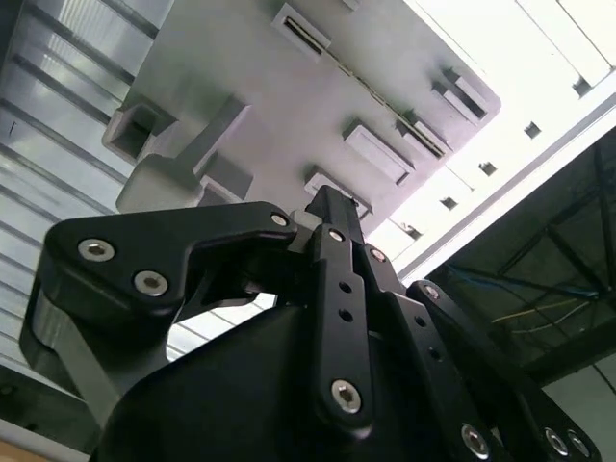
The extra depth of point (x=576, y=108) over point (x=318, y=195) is 10.5 centimetres.
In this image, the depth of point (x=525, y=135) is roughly 28.4 centimetres.
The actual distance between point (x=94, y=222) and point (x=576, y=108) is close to 31.8 centimetres.
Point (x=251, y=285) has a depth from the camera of 11.4 centimetres.
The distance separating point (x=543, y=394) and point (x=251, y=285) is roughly 8.2 centimetres.
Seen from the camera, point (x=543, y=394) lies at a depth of 9.5 centimetres.
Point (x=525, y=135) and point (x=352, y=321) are 26.8 centimetres apart.
